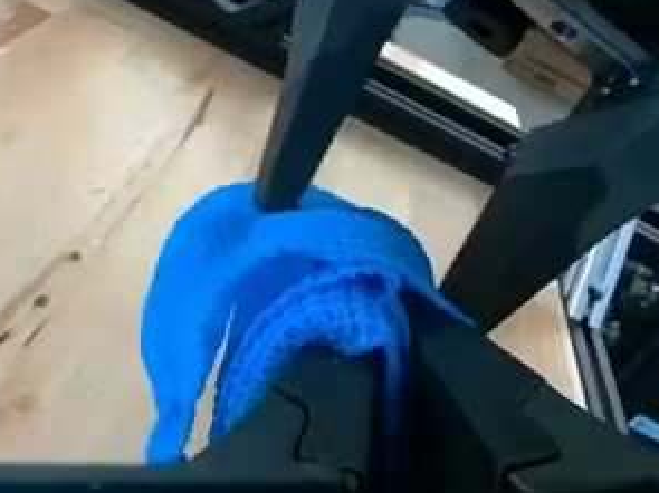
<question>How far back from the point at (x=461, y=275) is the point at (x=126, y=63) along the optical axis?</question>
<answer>22.7 cm</answer>
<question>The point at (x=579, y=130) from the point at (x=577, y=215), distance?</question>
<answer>2.2 cm</answer>
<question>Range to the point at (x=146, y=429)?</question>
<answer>22.2 cm</answer>
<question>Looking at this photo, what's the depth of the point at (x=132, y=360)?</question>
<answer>23.9 cm</answer>
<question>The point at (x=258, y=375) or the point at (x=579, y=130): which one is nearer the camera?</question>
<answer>the point at (x=258, y=375)</answer>
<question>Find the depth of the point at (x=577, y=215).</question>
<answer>15.2 cm</answer>
